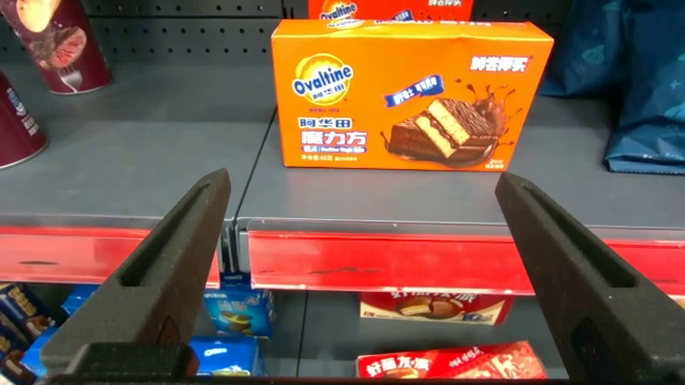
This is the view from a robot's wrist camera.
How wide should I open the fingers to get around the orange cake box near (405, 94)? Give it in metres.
0.104
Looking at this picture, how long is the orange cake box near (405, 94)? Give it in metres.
0.175
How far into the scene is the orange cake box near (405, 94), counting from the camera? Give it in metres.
0.239
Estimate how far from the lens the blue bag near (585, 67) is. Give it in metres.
0.349
